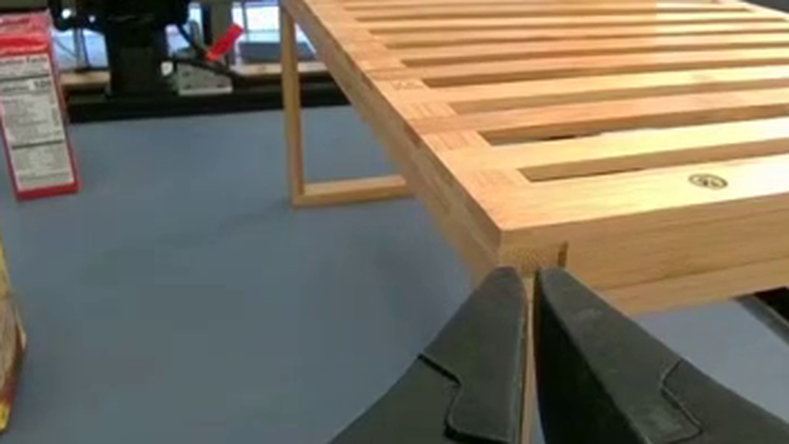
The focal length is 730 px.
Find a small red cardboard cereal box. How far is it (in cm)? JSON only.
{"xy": [25, 88], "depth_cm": 50.9}
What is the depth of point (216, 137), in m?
0.68
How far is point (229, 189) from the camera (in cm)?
56.9
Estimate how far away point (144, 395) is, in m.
0.33
